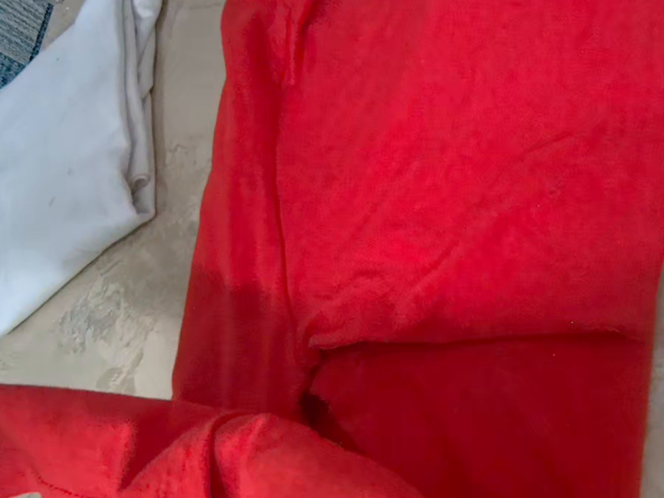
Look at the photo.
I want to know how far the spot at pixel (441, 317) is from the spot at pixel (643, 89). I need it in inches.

4.0

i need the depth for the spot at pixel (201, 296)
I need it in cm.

27.0

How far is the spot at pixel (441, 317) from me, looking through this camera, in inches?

7.2

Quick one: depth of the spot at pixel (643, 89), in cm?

15.8

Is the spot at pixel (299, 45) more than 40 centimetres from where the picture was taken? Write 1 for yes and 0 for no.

0

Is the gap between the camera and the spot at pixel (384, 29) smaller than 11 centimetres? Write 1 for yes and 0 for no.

0

